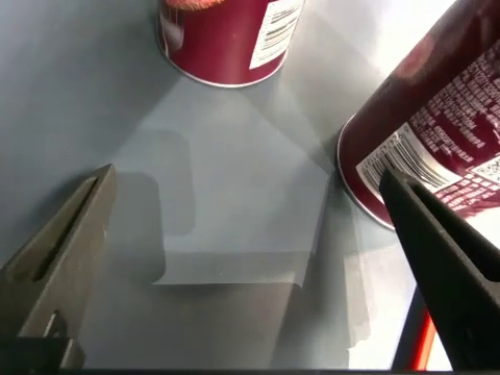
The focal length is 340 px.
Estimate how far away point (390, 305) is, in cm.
13.5
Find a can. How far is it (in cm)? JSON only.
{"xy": [224, 36], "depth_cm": 13.6}
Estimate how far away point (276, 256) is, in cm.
13.5
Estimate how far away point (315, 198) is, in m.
0.147
